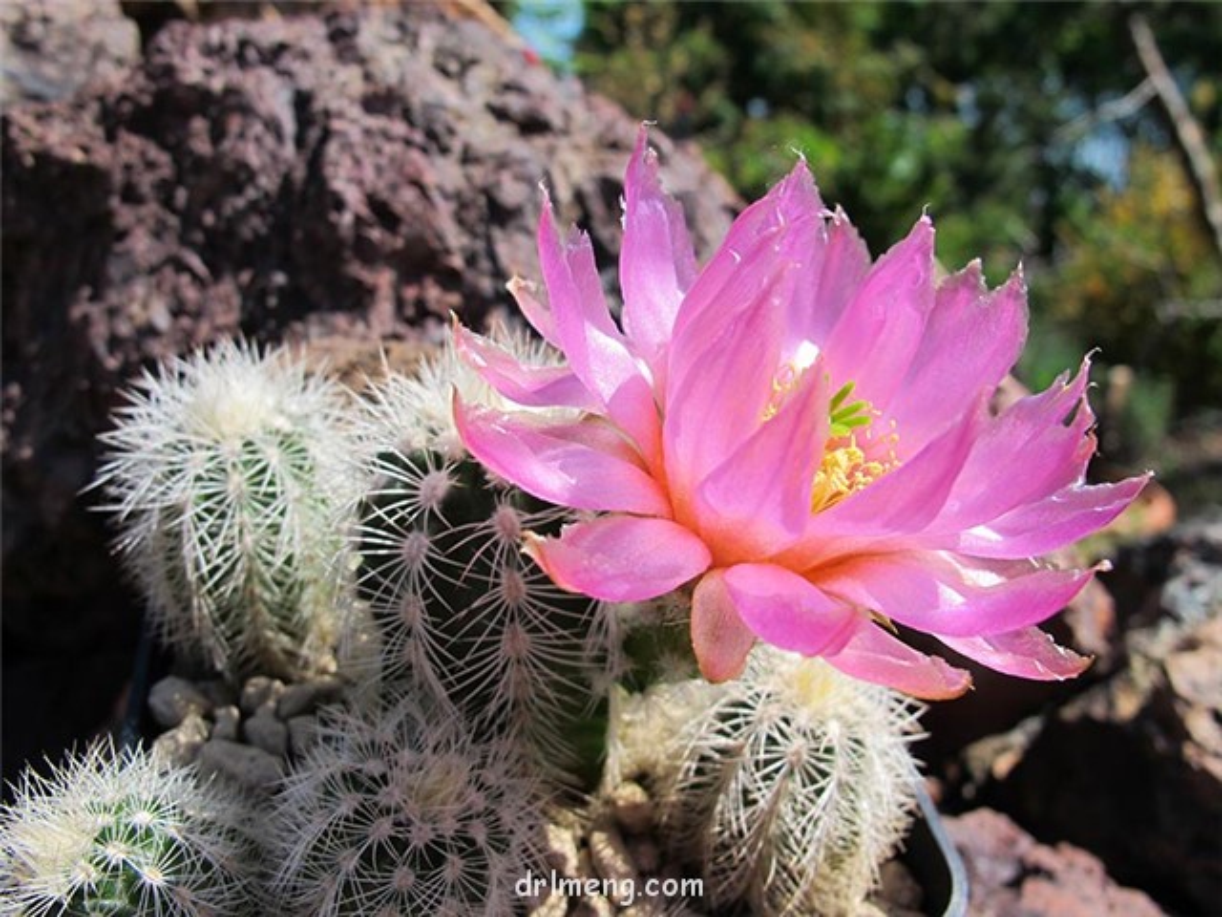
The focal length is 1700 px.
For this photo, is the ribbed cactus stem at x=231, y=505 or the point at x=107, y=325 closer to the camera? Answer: The ribbed cactus stem at x=231, y=505 sits closer.
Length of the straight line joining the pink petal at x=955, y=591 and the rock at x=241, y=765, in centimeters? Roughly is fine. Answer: Approximately 9cm.
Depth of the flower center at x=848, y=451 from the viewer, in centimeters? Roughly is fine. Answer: It's 19cm away.
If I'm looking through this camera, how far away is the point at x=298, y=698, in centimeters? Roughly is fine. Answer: The point at x=298, y=698 sits about 23cm away.
